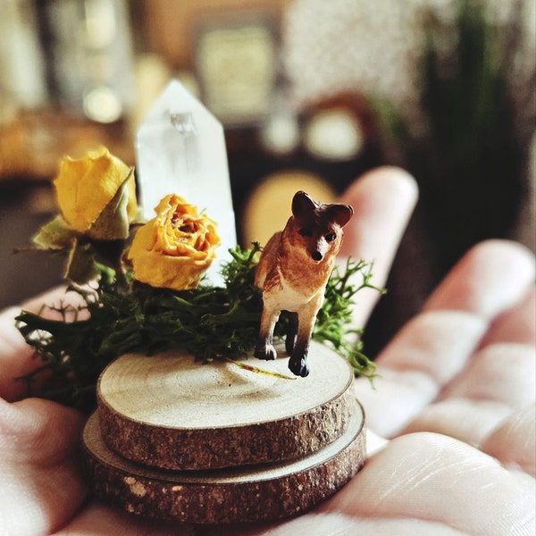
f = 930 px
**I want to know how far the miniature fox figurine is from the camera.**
The depth of the miniature fox figurine is 12.6 cm.

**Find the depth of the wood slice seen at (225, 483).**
In this image, the depth of the wood slice seen at (225, 483) is roughly 12.2 cm.

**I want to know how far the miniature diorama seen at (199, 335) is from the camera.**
From the look of it, the miniature diorama seen at (199, 335) is 13.8 cm from the camera.

